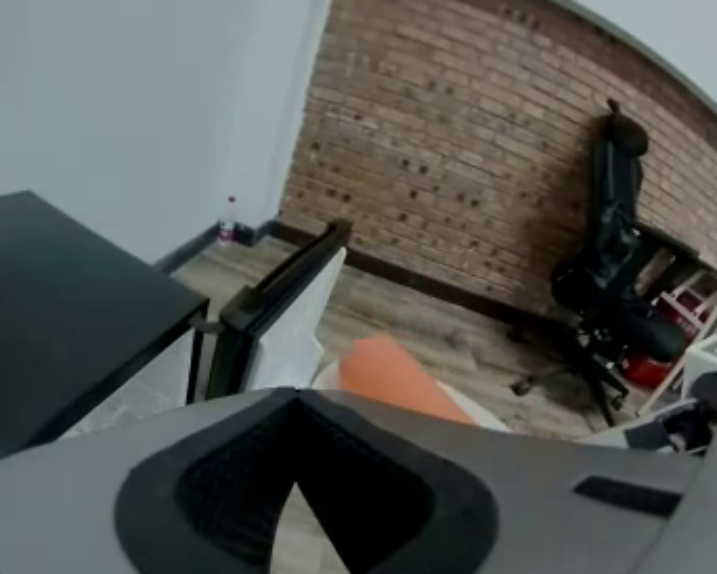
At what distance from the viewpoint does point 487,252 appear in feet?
4.934

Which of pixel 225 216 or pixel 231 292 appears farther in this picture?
pixel 225 216

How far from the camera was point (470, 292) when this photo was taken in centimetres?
159.8

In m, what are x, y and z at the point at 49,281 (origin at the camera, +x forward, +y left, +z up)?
(0.194, 0.262, -0.006)

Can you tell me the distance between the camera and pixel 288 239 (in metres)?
1.508

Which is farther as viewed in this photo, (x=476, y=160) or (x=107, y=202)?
(x=476, y=160)

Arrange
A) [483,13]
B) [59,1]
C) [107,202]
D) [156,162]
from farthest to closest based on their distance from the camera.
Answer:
[483,13], [156,162], [107,202], [59,1]

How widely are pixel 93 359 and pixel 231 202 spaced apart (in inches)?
45.60

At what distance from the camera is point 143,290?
0.802 feet

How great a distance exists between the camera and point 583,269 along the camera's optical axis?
1.143 meters

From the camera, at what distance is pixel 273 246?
1.432m

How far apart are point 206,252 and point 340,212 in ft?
2.101

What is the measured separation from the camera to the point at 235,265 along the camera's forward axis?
46.44 inches

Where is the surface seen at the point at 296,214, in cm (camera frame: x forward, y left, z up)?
(147.2, 29.2, 34.7)

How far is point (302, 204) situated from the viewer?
4.741 feet

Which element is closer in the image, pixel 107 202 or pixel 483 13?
pixel 107 202

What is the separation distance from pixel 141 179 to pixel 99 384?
69.3 cm

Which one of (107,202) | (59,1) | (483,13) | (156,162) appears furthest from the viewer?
(483,13)

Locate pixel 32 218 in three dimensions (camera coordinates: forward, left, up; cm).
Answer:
(23.6, 36.5, 6.5)

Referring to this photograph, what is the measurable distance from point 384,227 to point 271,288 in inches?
46.97

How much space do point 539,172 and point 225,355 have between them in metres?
1.498

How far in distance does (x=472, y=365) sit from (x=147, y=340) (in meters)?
1.226

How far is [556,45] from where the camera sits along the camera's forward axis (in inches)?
40.91
